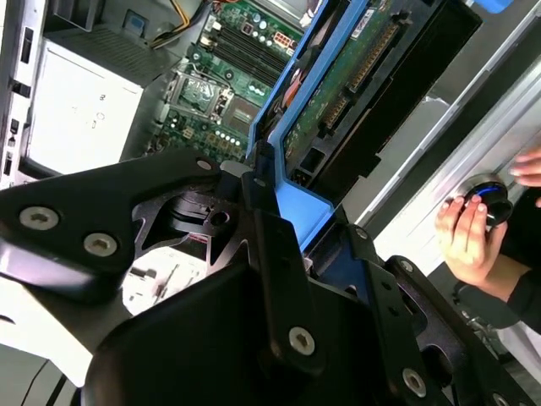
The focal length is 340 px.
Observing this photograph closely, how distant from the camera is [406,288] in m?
0.114

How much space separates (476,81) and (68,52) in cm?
32.6

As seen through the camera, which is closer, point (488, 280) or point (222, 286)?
point (222, 286)

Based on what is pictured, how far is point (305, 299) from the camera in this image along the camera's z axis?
2.97 inches

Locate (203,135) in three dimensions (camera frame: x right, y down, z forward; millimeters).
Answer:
(-88, -87, 445)

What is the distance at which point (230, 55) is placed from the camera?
0.389 metres

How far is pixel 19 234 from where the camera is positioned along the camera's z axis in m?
0.061

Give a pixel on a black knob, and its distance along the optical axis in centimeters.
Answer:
(489, 194), 47.4 centimeters

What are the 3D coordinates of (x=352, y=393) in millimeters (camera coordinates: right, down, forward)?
(17, 40, 68)

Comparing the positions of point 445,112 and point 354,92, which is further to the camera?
point 445,112

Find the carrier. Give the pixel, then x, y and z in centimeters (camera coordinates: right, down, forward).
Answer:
(298, 207), at (1.2, 0.3, 13.6)

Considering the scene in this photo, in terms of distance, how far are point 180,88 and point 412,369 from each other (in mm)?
388

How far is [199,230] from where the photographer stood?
0.110m

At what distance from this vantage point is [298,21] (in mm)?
382

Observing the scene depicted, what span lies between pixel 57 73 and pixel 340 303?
11.56 inches

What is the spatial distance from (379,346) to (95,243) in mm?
66

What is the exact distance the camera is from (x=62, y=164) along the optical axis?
1.023 ft

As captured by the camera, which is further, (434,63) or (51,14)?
(51,14)

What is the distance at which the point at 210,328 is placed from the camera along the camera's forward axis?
0.066m
